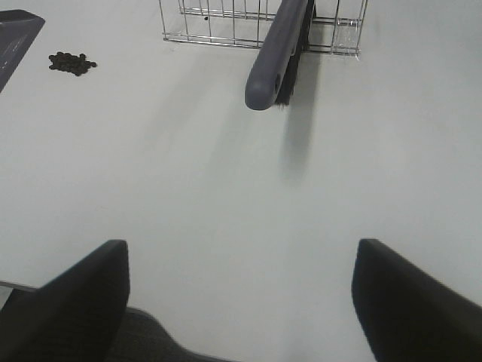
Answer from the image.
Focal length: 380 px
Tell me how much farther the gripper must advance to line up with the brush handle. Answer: around 8.9 inches
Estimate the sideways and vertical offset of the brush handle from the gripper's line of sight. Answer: 1.0 inches right; 1.1 inches up
